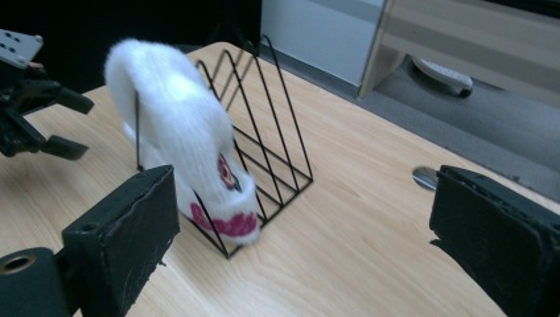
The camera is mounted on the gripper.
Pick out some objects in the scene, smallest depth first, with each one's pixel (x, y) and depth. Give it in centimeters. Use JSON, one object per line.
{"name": "white plush toy", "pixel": [182, 124], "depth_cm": 23.3}
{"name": "black wire rack", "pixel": [268, 143], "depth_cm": 45.5}

